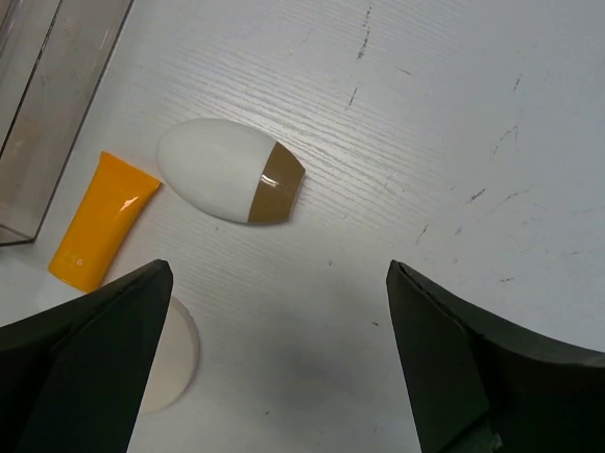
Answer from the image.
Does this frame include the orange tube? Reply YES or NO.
YES
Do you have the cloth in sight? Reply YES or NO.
NO
